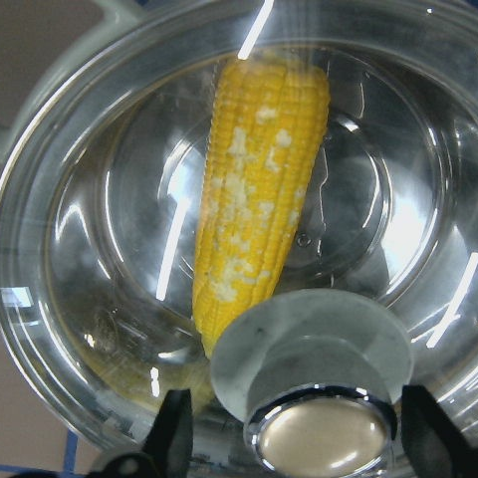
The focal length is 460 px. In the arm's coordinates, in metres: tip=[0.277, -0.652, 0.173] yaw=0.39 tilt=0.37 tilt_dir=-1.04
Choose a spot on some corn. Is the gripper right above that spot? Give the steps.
Corn: pixel (271, 99)
Where the gripper would land: (296, 409)
Error right in the picture ≈ -0.002 m
Error up in the picture ≈ 0.093 m
Picture right, in the arm's axes = (cos(yaw), sin(yaw)) = (cos(0.39), sin(0.39)) = (0.925, 0.380)
Picture up, in the arm's axes = (-sin(yaw), cos(yaw)) = (-0.380, 0.925)
Move = error right × picture right + error up × picture up = -0.002 × (0.925, 0.380) + 0.093 × (-0.380, 0.925) = (-0.037, 0.085) m
New position = tip + move = (0.277, -0.652) + (-0.037, 0.085) = (0.240, -0.567) m
Distance to move = √((-0.037)² + 0.085²) = 0.093 m
Lined up (within 0.02 m)? 0.093 ≥ 0.02, so no
